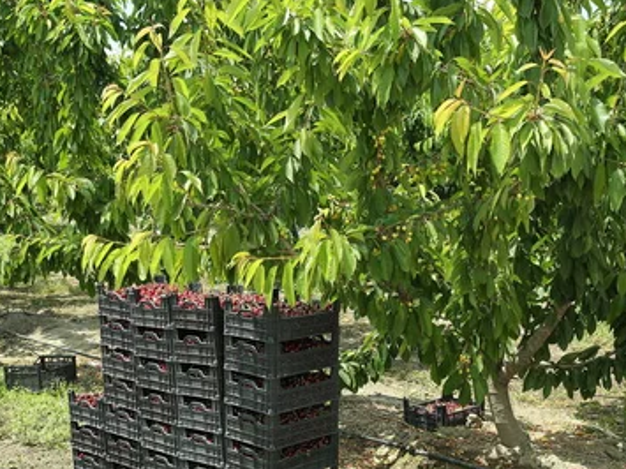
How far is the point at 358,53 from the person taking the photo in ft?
10.7

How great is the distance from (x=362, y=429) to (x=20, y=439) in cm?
258

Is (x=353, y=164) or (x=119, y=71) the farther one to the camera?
(x=119, y=71)

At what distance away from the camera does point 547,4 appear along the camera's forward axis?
3.29 m

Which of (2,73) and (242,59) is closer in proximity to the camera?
(242,59)

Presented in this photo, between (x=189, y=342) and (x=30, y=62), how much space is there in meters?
3.38

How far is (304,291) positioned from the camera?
135 inches

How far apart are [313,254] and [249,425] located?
1564mm

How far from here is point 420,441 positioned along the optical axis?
6122 millimetres

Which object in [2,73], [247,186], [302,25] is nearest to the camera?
[302,25]

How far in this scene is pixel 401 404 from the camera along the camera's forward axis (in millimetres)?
7392

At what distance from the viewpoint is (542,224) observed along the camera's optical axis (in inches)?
192

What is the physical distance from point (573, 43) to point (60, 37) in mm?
4185

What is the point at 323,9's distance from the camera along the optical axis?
3.63 m

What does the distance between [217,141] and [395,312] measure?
1.24m

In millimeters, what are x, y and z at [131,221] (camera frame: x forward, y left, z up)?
(5971, 1247, 90)

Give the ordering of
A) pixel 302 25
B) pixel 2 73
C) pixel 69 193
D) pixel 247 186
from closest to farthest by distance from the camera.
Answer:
pixel 302 25 → pixel 247 186 → pixel 69 193 → pixel 2 73

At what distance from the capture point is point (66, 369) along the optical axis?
8139mm

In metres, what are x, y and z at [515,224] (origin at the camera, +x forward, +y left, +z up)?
(3.87, -0.90, 0.04)

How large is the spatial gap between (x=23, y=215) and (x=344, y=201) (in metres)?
4.42

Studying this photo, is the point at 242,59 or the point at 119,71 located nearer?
the point at 242,59

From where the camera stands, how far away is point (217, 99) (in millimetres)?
3869

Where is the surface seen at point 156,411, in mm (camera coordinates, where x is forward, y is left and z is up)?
(5063, 918, -1036)
